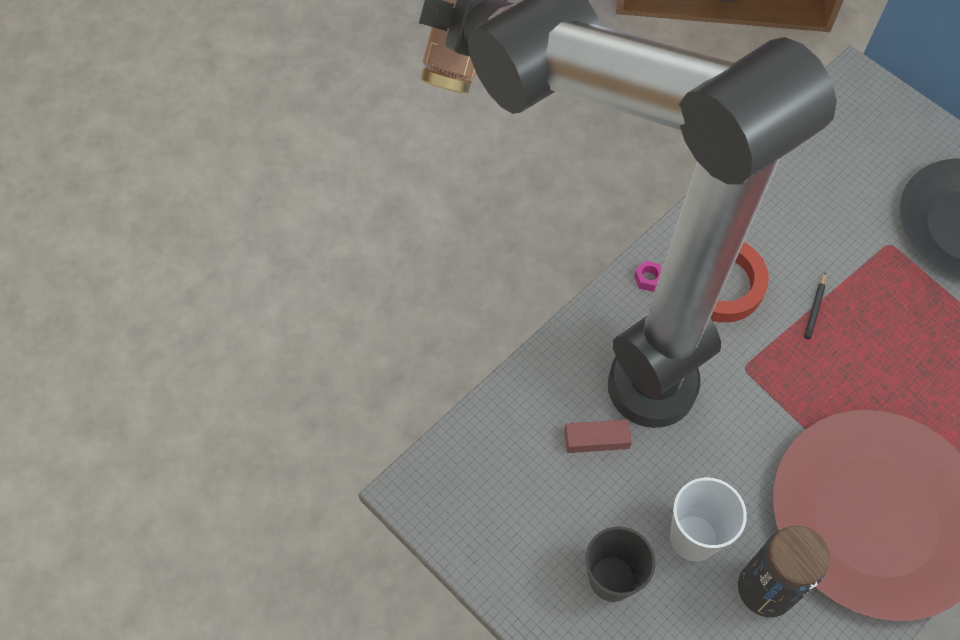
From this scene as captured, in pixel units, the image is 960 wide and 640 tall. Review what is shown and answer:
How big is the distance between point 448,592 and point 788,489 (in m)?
0.96

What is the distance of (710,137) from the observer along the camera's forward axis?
2.834 feet

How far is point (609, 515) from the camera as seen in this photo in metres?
1.28

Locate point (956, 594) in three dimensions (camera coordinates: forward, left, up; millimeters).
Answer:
(1224, -516, -298)

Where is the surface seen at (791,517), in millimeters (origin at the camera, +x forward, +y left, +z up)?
(1268, -350, -222)

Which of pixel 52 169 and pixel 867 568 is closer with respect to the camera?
pixel 867 568

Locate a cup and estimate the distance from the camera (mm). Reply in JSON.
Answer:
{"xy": [619, 563], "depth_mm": 1255}

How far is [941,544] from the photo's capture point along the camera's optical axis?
126.6cm

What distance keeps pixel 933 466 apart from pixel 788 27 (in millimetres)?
1677

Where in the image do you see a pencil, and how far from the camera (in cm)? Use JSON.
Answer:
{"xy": [815, 308], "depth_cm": 139.7}

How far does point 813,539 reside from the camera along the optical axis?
112.4 centimetres

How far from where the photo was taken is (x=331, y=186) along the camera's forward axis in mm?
2503

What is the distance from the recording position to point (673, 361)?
1.21 metres

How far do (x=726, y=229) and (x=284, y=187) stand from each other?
5.490ft

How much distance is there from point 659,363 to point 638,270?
231mm

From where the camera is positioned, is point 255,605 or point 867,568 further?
point 255,605

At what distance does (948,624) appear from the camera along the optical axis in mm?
2079

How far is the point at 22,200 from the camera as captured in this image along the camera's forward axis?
8.134ft

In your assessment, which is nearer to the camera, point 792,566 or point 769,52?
point 769,52
